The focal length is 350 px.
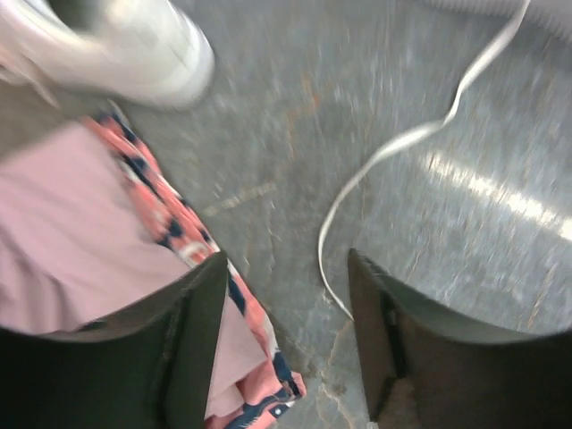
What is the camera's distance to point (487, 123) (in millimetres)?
268

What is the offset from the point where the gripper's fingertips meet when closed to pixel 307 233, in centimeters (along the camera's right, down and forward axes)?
(1.6, -0.4, 14.3)

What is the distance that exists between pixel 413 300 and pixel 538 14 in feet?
0.940

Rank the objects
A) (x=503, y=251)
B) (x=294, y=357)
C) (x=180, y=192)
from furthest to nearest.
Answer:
(x=180, y=192) > (x=294, y=357) > (x=503, y=251)

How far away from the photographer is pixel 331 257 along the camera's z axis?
0.288 metres

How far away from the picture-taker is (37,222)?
10.86 inches

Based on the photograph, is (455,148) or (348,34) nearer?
(455,148)

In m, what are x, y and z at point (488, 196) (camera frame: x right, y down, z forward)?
(0.151, -0.015, 0.266)

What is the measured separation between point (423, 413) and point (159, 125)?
319 mm

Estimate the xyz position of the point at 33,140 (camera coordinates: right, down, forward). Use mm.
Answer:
(-255, -74, 343)

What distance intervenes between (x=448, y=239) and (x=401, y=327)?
0.213 metres

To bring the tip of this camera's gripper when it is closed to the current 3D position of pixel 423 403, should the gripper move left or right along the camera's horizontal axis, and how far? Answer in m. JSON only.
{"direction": "right", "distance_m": 0.027}

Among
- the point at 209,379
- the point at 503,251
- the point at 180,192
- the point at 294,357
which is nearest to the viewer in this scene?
the point at 209,379

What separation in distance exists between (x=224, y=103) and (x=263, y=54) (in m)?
0.054

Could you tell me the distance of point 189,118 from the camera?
12.49 inches

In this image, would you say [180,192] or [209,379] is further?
[180,192]

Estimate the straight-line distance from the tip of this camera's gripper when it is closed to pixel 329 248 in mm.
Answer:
143

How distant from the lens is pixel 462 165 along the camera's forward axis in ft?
0.888

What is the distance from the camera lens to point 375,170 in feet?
0.929

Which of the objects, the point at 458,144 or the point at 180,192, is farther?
the point at 180,192

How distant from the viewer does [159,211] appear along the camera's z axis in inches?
11.96

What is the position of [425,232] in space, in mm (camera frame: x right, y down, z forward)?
(105, 13, 274)

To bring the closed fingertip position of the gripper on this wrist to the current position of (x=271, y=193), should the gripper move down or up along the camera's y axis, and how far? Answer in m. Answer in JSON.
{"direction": "up", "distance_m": 0.038}

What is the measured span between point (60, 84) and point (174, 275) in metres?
0.226

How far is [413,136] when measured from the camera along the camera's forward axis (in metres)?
0.279

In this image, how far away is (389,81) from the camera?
0.284 meters

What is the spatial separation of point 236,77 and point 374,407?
28.3cm
